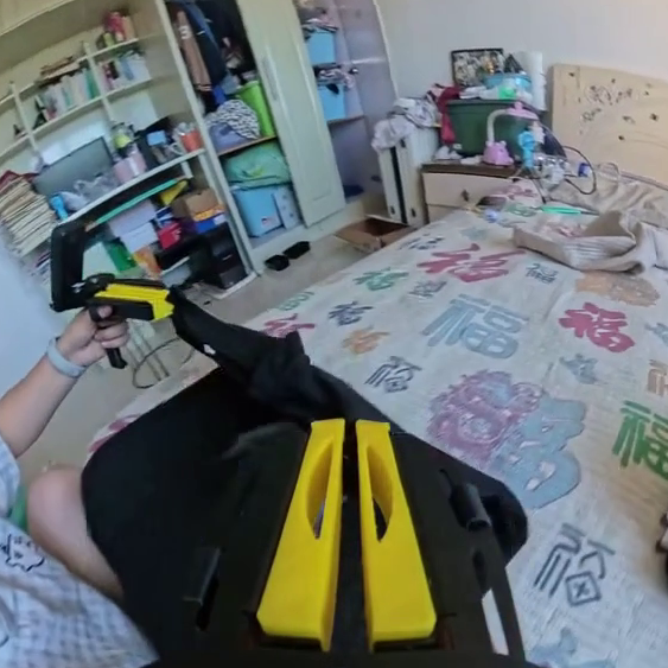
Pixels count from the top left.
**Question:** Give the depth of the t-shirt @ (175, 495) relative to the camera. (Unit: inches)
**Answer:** About 14.2 in.

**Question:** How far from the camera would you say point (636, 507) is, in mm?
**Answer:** About 211 mm.

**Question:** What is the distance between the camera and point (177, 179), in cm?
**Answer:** About 180.2 cm.

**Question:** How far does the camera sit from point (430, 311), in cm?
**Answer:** About 55.7 cm.

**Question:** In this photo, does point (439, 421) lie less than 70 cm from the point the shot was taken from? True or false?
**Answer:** True.

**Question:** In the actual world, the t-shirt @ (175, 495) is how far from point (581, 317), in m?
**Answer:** About 0.666 m.

